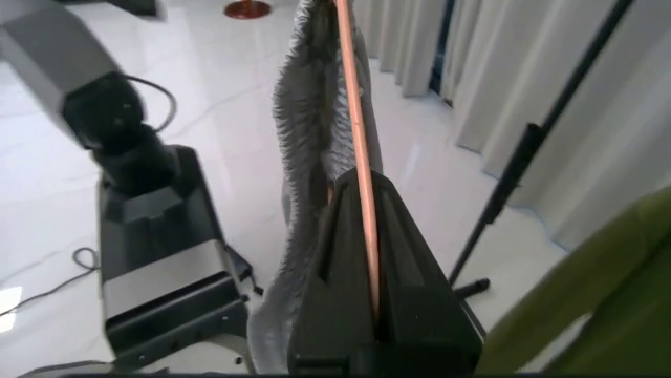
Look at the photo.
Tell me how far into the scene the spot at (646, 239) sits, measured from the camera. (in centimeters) 35.7 cm
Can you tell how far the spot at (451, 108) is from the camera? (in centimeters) 194.6 cm
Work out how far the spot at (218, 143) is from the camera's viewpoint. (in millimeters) 1689 mm
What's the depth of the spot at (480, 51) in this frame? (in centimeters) 152.1 cm
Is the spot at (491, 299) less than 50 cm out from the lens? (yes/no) No
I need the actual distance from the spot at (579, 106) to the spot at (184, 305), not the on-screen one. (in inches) 52.3 in
